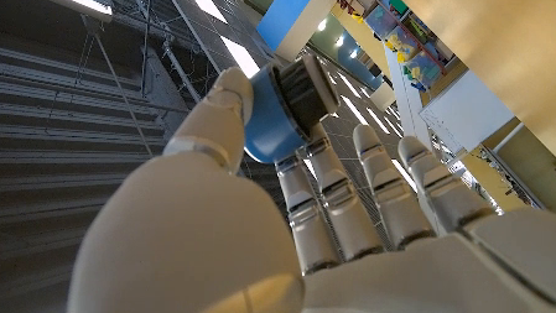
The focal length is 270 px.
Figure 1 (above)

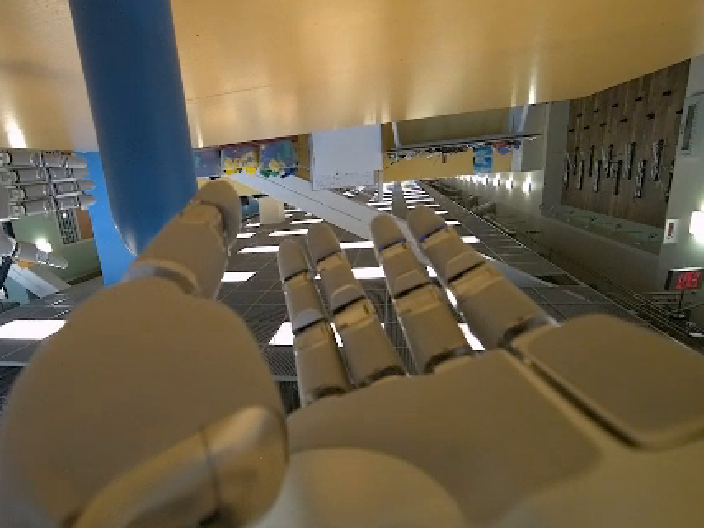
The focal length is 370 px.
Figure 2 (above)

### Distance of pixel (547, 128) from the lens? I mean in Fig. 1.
0.9m

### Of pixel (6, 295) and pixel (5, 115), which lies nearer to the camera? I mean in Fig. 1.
pixel (6, 295)

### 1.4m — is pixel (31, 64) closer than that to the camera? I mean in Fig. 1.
nope

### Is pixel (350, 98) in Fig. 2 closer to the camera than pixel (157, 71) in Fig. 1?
yep

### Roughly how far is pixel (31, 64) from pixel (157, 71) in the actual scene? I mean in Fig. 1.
1.6m

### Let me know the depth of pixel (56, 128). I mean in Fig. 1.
3.0m

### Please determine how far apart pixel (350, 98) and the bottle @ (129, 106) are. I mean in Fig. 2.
0.8m

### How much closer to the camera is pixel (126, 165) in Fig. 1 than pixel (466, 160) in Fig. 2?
2.4m

